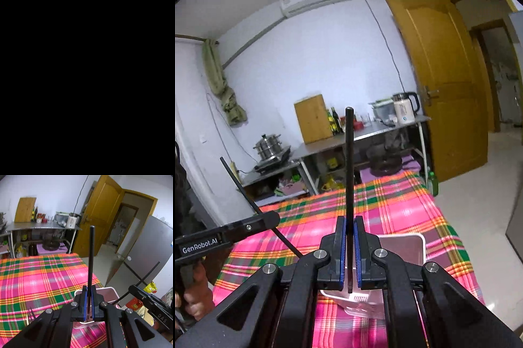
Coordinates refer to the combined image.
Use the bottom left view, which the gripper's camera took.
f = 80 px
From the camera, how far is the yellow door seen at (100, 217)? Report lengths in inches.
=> 57.9 inches.
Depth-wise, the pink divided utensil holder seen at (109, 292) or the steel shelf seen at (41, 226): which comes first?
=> The pink divided utensil holder.
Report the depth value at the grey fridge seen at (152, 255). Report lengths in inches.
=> 28.9 inches.
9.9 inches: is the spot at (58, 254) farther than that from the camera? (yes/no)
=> Yes.
